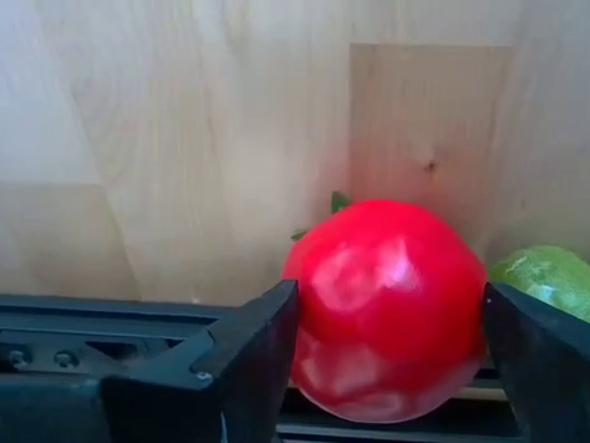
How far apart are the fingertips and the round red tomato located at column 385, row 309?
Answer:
0.3 in
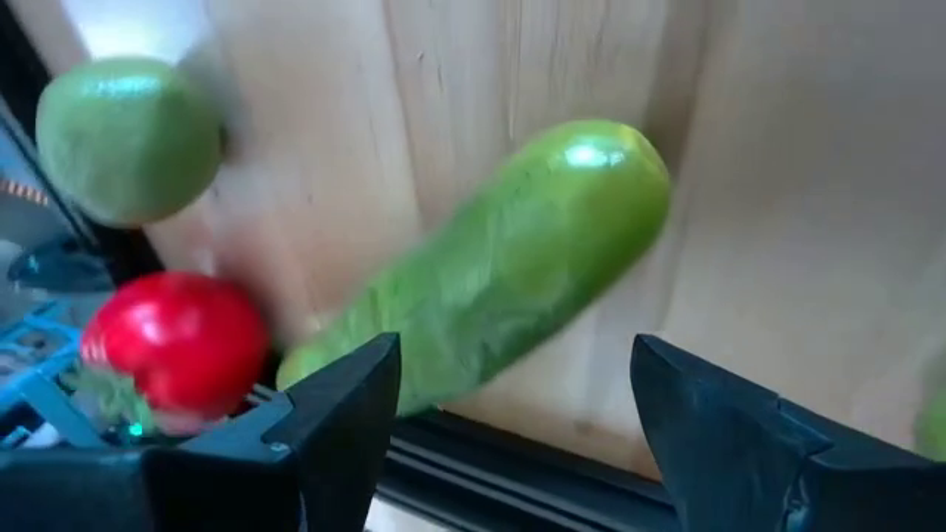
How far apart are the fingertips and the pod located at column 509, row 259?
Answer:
0.9 in
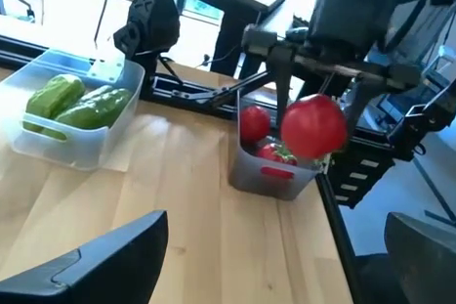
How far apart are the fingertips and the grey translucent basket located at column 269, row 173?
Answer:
14.6 in
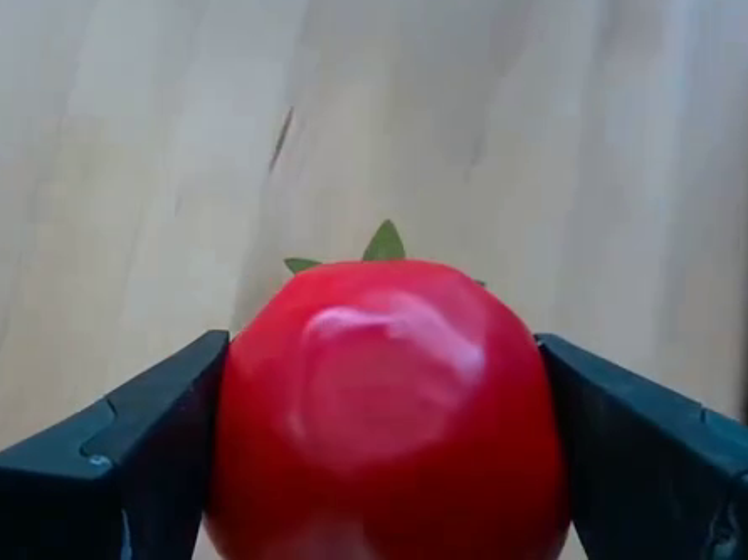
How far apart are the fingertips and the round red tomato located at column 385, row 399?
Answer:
1.2 in
